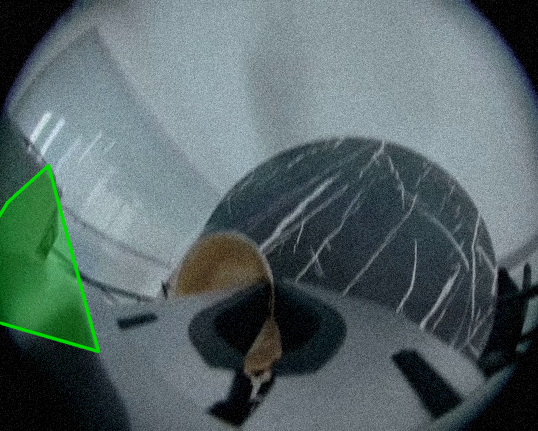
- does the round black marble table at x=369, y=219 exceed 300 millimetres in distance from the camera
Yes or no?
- no
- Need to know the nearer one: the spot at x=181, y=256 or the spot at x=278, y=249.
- the spot at x=278, y=249
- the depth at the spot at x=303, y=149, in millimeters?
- 414 millimetres
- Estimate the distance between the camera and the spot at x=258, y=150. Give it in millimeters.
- 816 millimetres
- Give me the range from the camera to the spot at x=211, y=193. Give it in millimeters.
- 1382 millimetres
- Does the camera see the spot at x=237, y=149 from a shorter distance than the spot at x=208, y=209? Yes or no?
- yes
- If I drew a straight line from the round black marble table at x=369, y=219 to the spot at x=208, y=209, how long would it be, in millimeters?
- 1539 millimetres
